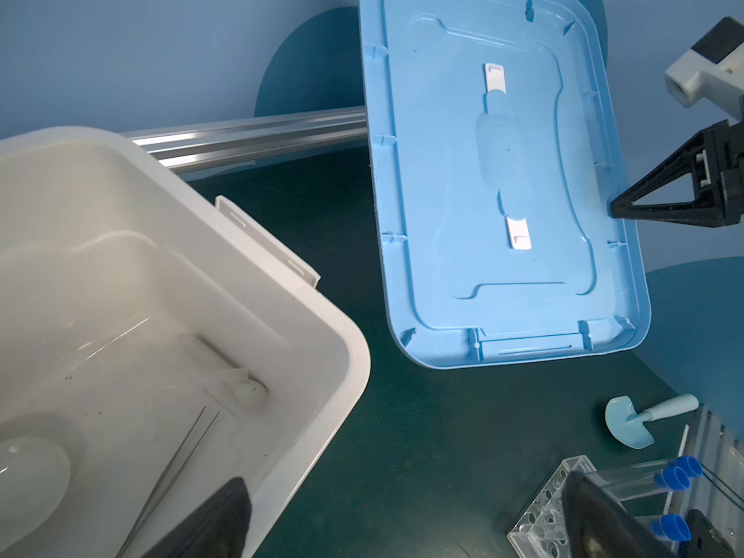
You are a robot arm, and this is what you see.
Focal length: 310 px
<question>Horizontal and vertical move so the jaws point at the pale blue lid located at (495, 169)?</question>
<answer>right: 8.3 cm and up: 6.7 cm</answer>
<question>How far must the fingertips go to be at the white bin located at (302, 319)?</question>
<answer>13.0 cm</answer>
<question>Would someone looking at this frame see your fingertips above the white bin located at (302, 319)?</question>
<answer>no</answer>
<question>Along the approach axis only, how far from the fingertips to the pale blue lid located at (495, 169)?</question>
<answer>22.8 cm</answer>
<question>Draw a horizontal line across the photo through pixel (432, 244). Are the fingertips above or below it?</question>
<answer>below</answer>
